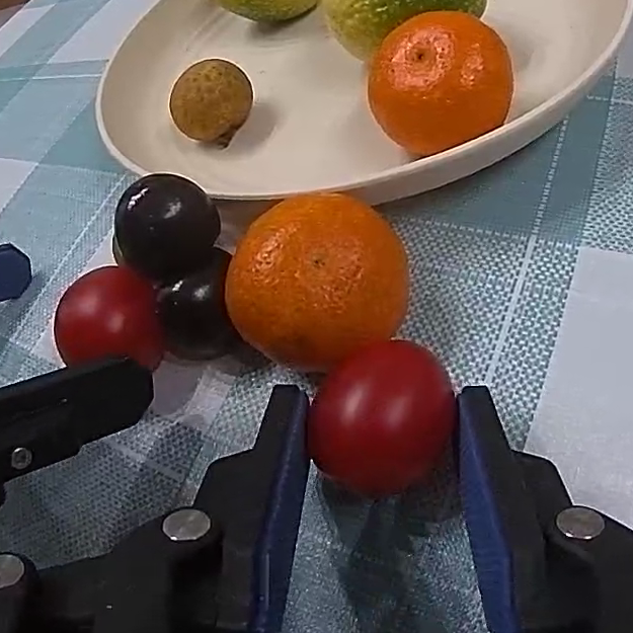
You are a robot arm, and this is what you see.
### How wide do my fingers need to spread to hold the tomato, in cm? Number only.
3.1

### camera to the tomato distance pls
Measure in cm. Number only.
11.0

